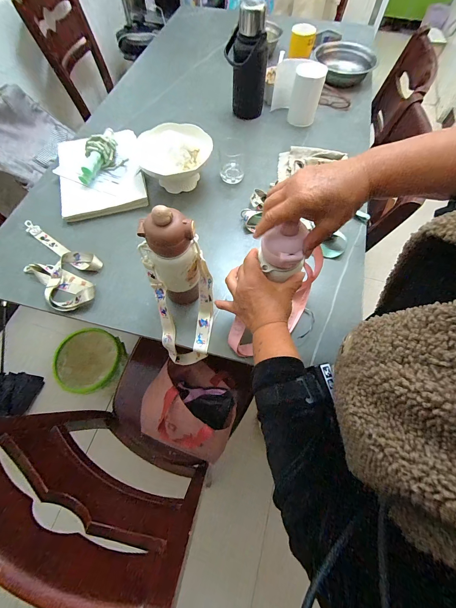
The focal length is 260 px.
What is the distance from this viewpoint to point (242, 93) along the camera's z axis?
0.740 metres

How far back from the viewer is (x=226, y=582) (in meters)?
1.043

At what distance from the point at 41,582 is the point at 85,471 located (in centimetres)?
21.5

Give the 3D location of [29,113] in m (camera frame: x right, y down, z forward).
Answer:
(-0.745, -0.714, 0.963)

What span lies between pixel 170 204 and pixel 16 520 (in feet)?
2.186

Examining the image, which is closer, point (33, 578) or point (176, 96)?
point (33, 578)

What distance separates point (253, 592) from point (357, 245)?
1387 millimetres

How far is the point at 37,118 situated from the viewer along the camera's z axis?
0.986 meters

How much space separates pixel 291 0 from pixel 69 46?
4.136 feet

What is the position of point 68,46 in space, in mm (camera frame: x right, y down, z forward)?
(-674, -1083, 1083)

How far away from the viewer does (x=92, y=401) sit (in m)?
1.351

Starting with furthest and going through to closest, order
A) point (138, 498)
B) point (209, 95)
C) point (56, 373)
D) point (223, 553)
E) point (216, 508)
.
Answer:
point (216, 508), point (223, 553), point (56, 373), point (209, 95), point (138, 498)

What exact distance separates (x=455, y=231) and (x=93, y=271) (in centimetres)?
62.1

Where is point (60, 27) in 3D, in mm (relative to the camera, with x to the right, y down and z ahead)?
(-677, -1121, 1041)

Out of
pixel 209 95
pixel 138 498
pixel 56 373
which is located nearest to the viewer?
pixel 138 498

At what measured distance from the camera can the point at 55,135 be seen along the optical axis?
1.028 metres

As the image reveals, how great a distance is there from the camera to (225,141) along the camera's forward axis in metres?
0.755

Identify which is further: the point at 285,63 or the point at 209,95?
the point at 209,95

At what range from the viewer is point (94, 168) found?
64.0 centimetres

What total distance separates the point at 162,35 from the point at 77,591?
1575 millimetres

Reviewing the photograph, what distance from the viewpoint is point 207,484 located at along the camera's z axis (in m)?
1.088

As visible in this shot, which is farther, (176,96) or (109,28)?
(109,28)

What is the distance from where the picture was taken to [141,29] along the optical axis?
1270 mm
